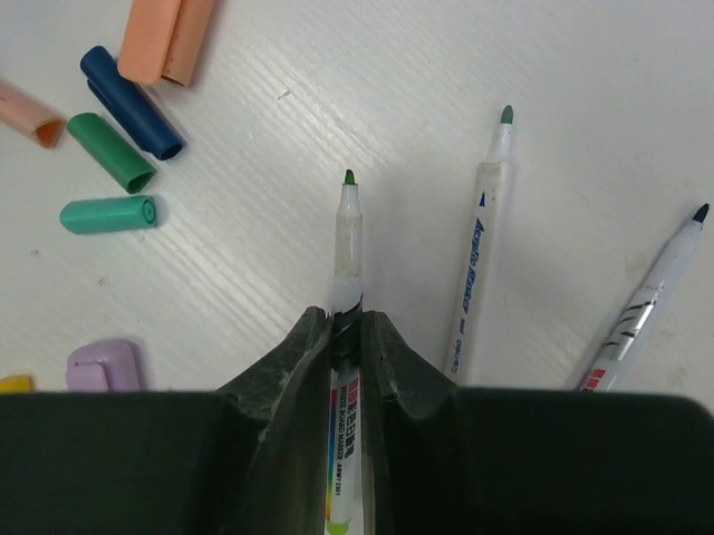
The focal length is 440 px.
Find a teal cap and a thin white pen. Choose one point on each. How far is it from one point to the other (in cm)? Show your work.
Teal cap: at (95, 216), depth ≈ 15.5 cm
Thin white pen: at (348, 289), depth ≈ 13.2 cm
Offset across the image ≈ 9.4 cm
Depth offset = 15.5 − 13.2 = 2.3 cm
Total distance = √(offset across the image² + depth offset²) = √(9.4² + 2.3²) = 9.7 cm
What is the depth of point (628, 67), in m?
0.148
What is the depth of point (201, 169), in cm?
16.1
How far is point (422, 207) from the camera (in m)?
0.159
